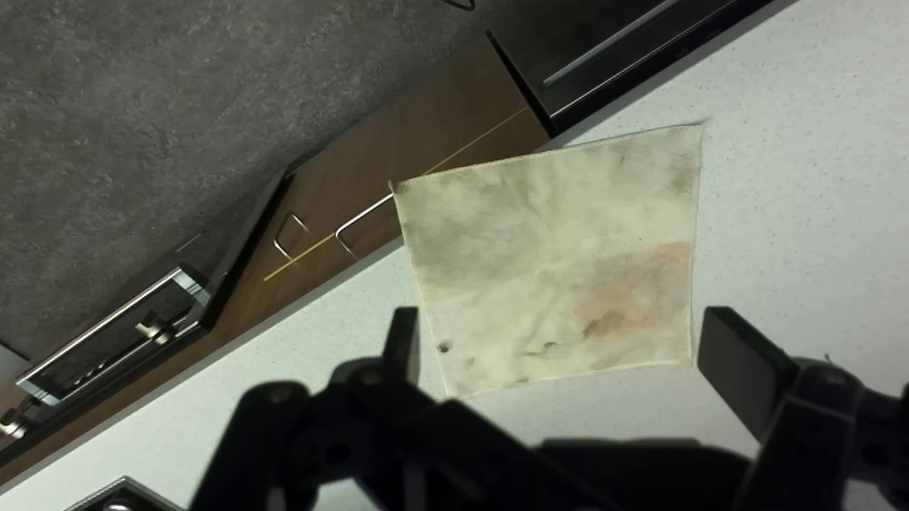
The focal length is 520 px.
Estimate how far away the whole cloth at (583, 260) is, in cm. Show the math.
Actual size ≈ 29.0 cm
Edge pixels: (417, 288), (693, 242)
Apparent size = sqrt((693 - 417)^2 + (288 - 242)^2) = 280 px
Depth = focal length * actual size / apparent size = 520 * 29.0 / 280 = 53.9 cm
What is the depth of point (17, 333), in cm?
166.9
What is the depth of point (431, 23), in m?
1.25
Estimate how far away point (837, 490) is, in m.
0.08
